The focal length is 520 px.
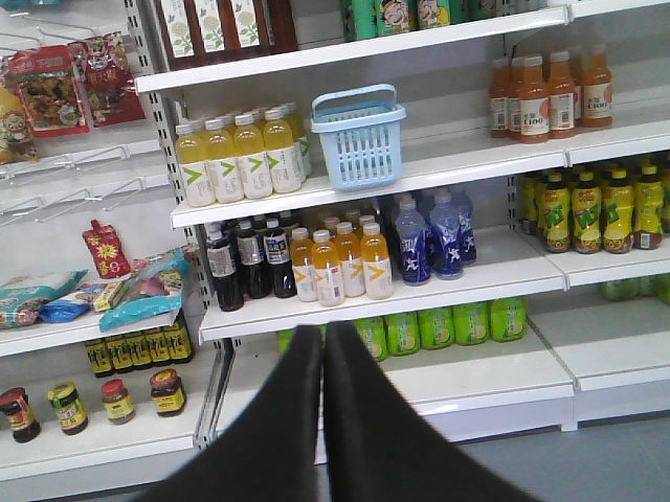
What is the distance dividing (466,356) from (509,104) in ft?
2.195

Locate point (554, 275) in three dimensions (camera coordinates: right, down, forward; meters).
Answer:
(0.546, 0.111, 1.223)

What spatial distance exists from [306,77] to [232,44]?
14.02 inches

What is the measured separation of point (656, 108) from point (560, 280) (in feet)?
1.880

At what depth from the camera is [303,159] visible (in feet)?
4.116

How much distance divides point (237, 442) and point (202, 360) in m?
1.596

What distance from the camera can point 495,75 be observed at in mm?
1324

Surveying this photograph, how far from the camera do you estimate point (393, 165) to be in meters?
1.089

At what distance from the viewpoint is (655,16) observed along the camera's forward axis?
1361mm

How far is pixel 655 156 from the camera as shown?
4.283ft

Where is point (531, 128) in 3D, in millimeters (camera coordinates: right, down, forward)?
(492, -236, 1222)

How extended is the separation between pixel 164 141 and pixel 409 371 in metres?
0.918

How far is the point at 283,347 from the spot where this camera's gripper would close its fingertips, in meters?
1.336

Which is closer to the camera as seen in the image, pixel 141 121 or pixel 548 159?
pixel 548 159

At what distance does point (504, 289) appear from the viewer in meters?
1.225

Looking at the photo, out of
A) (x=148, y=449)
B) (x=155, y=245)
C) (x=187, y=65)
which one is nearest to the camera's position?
(x=187, y=65)

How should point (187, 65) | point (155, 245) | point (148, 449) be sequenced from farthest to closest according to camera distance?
point (155, 245) → point (148, 449) → point (187, 65)

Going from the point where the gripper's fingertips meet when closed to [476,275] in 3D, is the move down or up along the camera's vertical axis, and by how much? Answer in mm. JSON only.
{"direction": "down", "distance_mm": 87}

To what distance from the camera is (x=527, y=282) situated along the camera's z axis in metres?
1.222

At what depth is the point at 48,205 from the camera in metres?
1.464

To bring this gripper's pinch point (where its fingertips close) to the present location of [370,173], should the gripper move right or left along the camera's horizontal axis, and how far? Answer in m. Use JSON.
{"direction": "right", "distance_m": 0.102}

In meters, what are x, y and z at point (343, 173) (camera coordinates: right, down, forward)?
(0.047, -0.117, 1.088)

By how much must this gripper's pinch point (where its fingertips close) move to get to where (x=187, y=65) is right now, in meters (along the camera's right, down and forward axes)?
(-0.281, -0.374, 0.973)

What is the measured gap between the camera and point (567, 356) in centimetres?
132.5

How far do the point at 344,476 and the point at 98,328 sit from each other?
50.91 inches

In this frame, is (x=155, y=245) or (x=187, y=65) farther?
(x=155, y=245)

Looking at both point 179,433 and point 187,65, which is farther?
point 179,433
